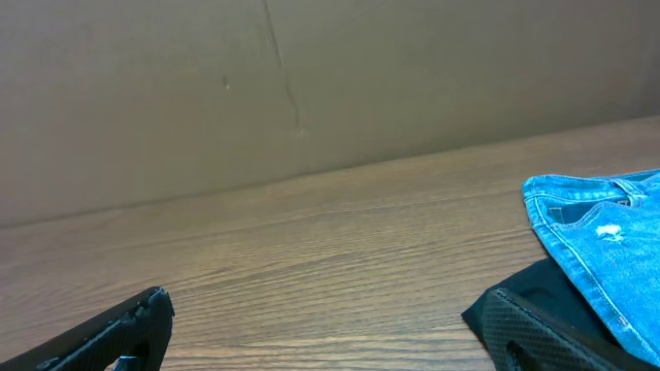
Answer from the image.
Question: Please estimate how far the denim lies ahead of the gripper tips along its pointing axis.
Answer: Around 217 mm.

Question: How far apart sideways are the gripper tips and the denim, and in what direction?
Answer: Right by 264 mm.

